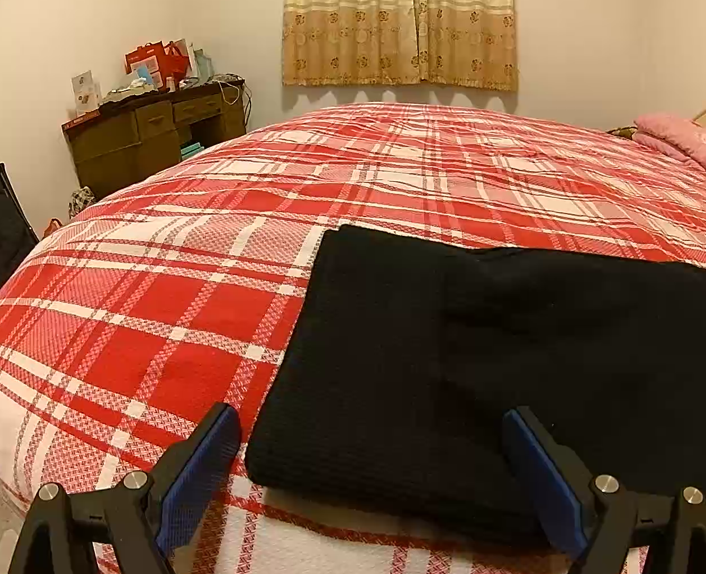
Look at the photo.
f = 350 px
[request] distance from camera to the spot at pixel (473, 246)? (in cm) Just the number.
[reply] 20.9
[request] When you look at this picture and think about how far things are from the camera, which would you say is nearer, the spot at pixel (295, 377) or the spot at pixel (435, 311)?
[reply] spot at pixel (295, 377)
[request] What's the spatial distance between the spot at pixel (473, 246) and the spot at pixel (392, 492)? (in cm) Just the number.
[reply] 16.4
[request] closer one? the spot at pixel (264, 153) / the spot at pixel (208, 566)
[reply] spot at pixel (208, 566)
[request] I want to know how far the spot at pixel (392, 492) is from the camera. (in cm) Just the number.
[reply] 8.1
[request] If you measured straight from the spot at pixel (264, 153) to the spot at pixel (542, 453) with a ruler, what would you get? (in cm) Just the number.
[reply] 40.8
